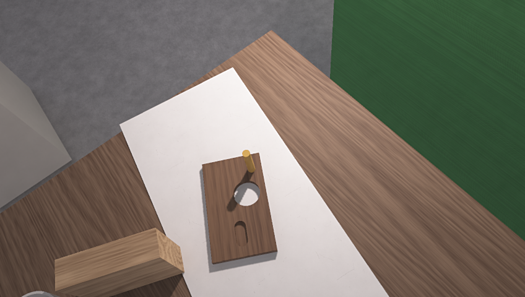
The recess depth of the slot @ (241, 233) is 0.5cm.
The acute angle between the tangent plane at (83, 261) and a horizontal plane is 0 degrees.
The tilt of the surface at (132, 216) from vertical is 90 degrees.
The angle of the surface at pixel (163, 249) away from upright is 0 degrees.
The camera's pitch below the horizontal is 61 degrees.
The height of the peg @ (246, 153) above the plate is 6.3cm.
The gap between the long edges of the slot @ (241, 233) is 1.9cm.
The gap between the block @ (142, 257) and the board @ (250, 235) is 4.9cm.
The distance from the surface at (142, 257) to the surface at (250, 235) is 17.8cm.
